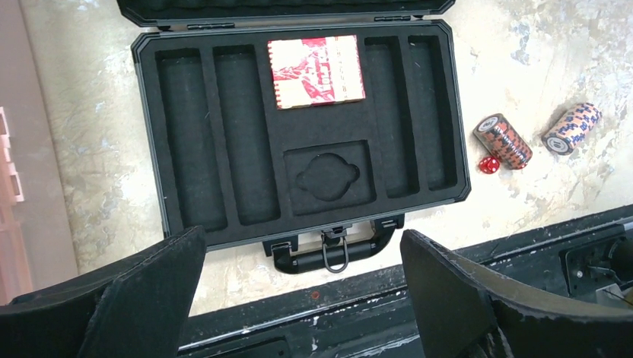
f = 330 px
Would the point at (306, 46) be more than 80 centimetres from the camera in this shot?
no
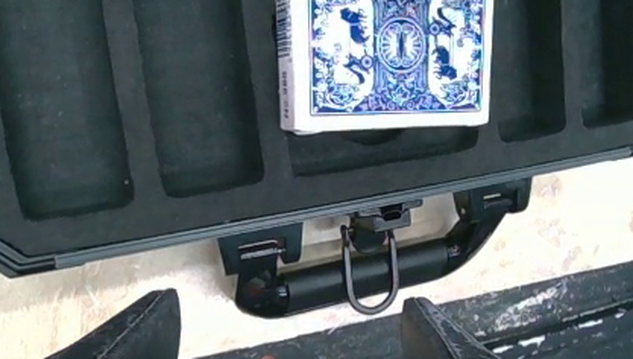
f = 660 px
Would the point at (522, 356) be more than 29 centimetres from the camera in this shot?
yes
